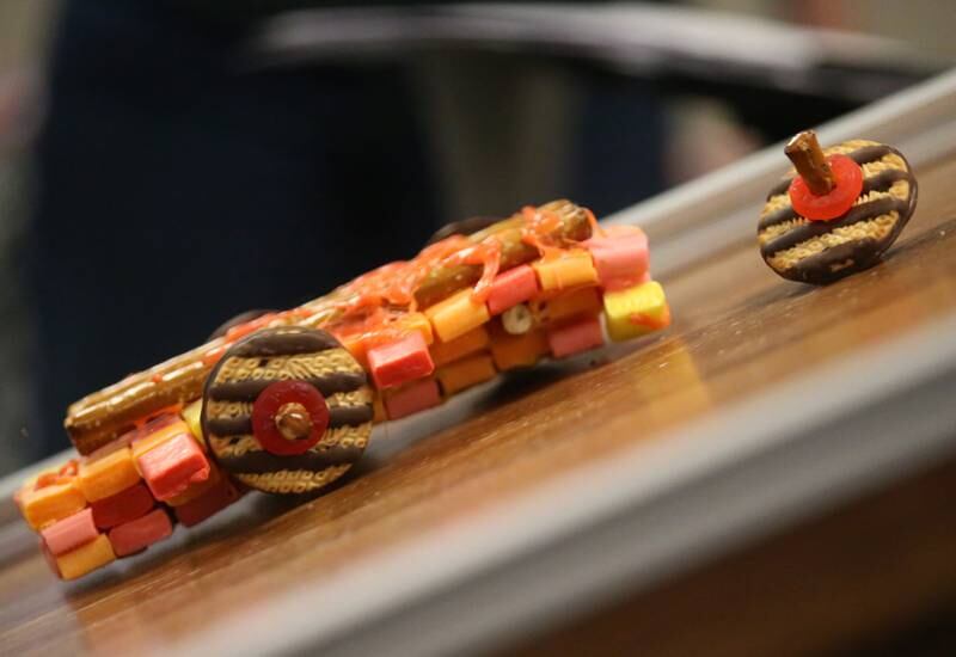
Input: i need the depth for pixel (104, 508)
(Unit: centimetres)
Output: 63.1 cm
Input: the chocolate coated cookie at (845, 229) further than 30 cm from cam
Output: yes
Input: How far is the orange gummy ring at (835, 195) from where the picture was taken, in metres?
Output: 0.594 m
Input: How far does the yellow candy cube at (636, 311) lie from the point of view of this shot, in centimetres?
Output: 63.4 cm
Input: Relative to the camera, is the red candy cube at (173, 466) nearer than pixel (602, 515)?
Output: no
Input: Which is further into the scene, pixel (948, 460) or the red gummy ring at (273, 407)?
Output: the red gummy ring at (273, 407)
